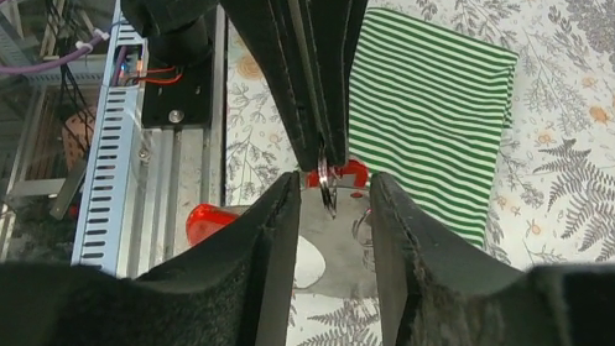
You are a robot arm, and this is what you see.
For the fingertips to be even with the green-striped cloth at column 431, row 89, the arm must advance 292 millimetres.
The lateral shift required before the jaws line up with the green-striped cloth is 103 millimetres to the right.
